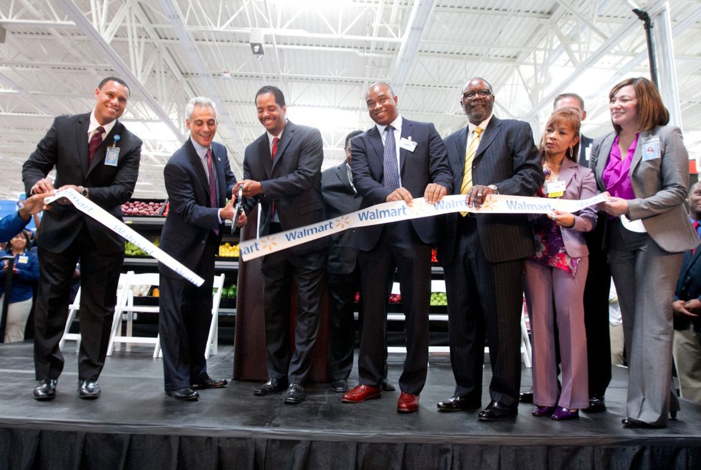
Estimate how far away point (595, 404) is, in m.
2.662
